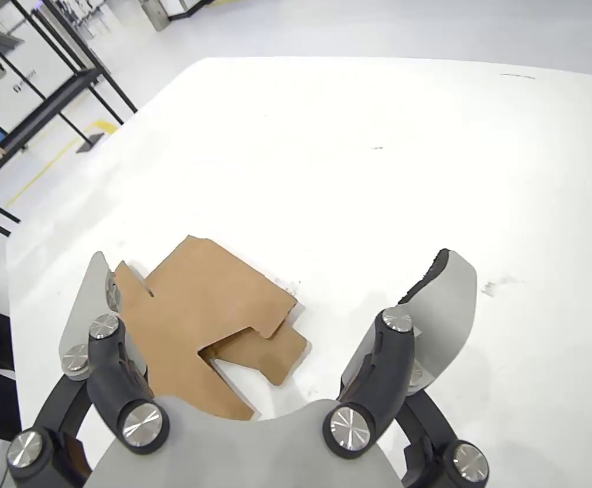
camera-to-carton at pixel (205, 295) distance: 25.6 centimeters.
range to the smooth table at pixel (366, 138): 29.7 centimeters.
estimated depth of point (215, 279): 26.2 centimeters.
